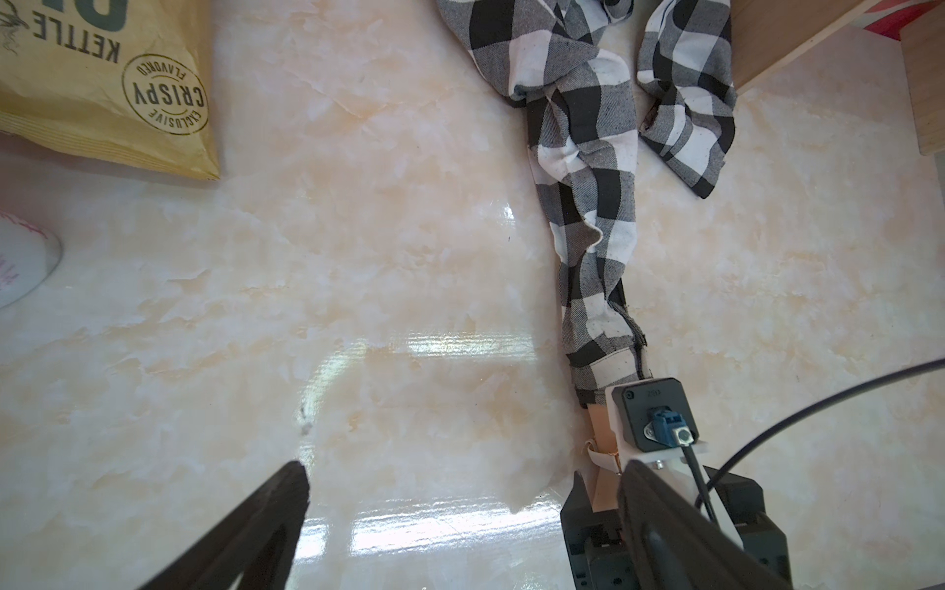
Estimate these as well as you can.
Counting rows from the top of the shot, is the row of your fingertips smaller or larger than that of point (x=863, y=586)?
Smaller.
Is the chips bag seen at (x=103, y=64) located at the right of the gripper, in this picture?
No.
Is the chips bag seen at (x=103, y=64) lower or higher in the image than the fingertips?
Higher.
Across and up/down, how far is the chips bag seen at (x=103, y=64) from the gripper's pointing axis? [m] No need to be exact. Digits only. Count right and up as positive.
[-0.22, 0.11]
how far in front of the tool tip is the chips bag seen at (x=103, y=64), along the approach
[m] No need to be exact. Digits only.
0.18
